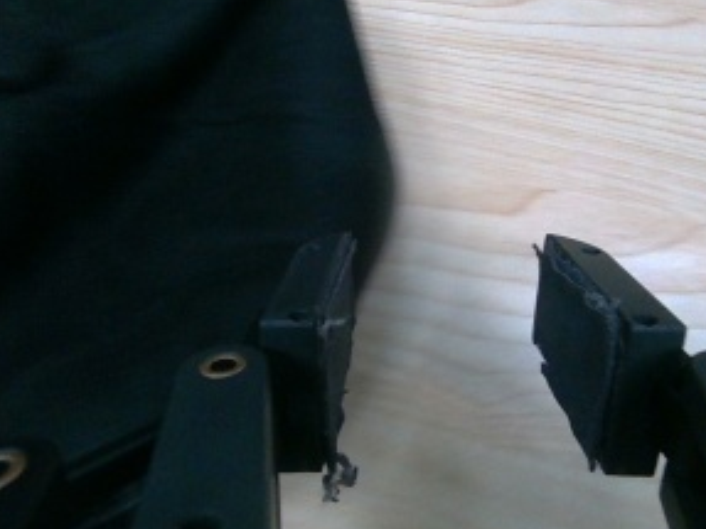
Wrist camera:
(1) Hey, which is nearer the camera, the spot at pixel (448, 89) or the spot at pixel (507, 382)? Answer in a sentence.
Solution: Comparing the spot at pixel (448, 89) with the spot at pixel (507, 382), the nearer to the camera is the spot at pixel (507, 382).
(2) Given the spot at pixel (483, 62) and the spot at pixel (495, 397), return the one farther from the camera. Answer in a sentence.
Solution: Between the spot at pixel (495, 397) and the spot at pixel (483, 62), the one that lies farther from the camera is the spot at pixel (483, 62).
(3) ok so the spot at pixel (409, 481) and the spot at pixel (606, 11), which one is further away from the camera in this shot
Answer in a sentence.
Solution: Between the spot at pixel (409, 481) and the spot at pixel (606, 11), the greater distance from the camera belongs to the spot at pixel (606, 11).
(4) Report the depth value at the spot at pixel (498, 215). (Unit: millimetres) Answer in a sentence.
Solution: The estimated depth of the spot at pixel (498, 215) from the camera is 188 millimetres.
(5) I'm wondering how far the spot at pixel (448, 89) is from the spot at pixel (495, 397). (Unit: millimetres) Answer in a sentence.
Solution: From the spot at pixel (495, 397) to the spot at pixel (448, 89) it is 120 millimetres.
